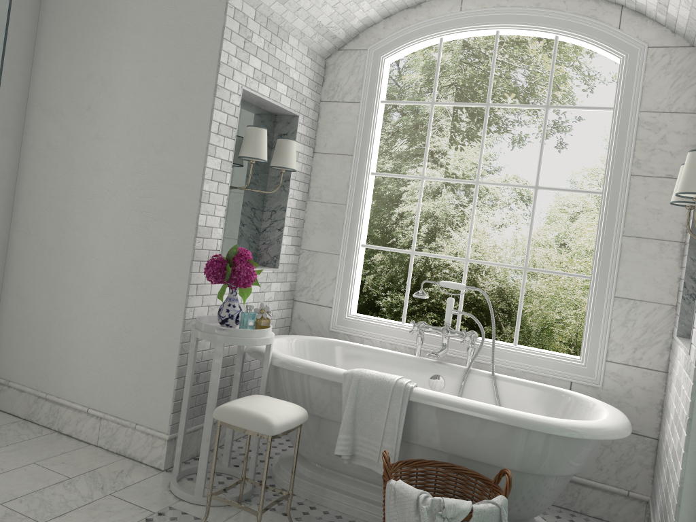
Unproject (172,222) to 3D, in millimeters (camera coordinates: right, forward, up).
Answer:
(-1015, 3479, 75)

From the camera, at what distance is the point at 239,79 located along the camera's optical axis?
358 cm

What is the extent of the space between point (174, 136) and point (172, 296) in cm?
93

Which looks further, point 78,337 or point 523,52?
point 523,52

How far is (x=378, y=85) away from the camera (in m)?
4.31

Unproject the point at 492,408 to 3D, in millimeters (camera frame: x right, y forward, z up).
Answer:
(669, 2790, -802)

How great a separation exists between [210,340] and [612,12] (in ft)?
10.0

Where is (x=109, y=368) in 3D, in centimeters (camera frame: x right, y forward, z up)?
(-143, 362, -79)

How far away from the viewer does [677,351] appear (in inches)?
121

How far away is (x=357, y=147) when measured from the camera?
4344mm

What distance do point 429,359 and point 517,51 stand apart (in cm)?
660

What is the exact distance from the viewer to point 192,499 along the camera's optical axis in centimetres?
307

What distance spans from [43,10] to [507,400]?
12.8 ft

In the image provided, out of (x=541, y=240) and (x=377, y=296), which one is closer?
(x=541, y=240)

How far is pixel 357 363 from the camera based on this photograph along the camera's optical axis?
392 centimetres

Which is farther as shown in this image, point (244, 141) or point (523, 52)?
point (523, 52)

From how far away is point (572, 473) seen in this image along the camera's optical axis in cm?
285

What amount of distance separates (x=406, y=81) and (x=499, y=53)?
1.50m

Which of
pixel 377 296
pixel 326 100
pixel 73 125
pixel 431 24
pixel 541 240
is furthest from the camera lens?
pixel 377 296

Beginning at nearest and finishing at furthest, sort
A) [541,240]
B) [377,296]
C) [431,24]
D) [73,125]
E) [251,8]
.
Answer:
[251,8] → [73,125] → [431,24] → [541,240] → [377,296]

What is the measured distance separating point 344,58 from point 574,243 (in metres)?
5.37

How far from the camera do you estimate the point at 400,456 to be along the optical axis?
3076mm

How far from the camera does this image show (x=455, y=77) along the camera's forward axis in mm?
9346
